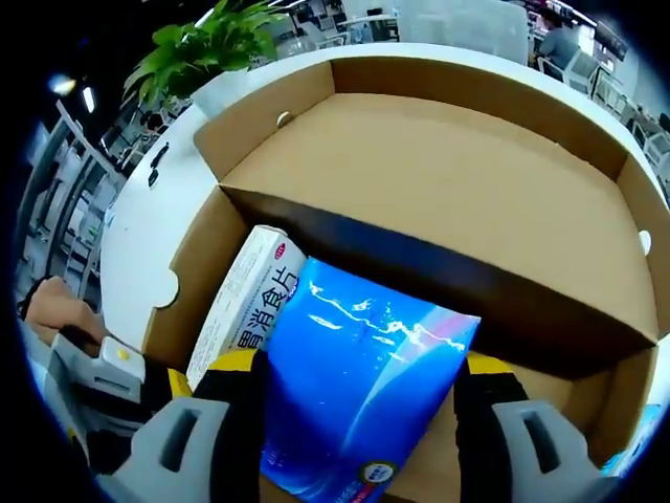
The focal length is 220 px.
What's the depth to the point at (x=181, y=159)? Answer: I'd estimate 0.410 m.
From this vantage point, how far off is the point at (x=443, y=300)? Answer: I'd estimate 0.101 m.
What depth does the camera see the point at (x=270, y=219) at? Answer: Somewhere near 0.119 m.
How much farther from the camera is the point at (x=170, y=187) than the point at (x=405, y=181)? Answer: I'd say 0.270 m.
